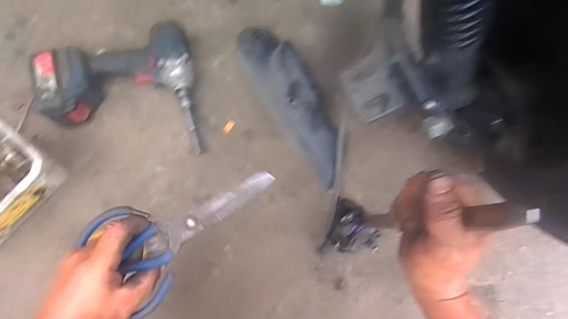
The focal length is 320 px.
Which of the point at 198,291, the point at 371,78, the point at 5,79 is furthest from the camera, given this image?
the point at 5,79

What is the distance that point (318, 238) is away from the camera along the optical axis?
492 millimetres

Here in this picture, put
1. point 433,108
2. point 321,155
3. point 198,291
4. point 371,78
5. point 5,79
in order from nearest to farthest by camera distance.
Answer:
point 433,108, point 371,78, point 198,291, point 321,155, point 5,79

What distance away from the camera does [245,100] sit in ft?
1.85

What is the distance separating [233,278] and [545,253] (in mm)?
479

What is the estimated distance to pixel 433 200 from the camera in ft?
0.77

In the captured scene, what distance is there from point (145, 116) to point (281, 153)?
0.817 ft

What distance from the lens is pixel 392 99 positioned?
359 mm

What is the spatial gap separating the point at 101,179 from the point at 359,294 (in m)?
0.44

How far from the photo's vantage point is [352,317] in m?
0.47

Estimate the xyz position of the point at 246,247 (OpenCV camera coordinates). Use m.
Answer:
(-0.058, 0.137, 0.493)

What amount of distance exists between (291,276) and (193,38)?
18.04 inches

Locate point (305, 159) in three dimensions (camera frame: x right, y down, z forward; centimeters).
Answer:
(3.5, 0.0, 51.8)

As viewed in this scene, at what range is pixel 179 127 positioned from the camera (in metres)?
0.55

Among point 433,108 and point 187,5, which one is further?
point 187,5

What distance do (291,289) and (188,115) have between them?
12.58 inches

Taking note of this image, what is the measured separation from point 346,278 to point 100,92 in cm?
51.4

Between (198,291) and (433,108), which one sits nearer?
(433,108)

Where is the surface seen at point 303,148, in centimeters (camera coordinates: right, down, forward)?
(3.2, -1.8, 51.9)

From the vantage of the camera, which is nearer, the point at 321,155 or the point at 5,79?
the point at 321,155

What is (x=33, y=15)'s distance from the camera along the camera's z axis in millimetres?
622

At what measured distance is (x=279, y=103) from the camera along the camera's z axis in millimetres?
528

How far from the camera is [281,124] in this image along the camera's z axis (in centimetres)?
52.9
